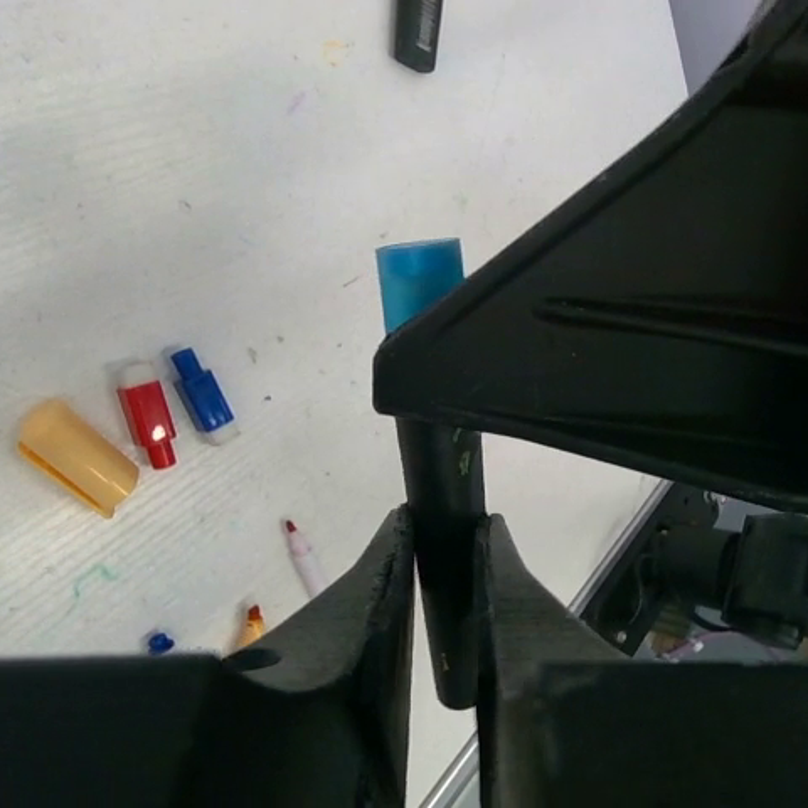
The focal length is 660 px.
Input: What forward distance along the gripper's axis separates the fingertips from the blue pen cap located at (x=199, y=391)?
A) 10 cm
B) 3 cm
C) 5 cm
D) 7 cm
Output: A
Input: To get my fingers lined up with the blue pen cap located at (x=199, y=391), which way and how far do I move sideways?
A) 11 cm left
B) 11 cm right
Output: A
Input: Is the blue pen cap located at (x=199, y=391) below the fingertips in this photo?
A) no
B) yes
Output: A
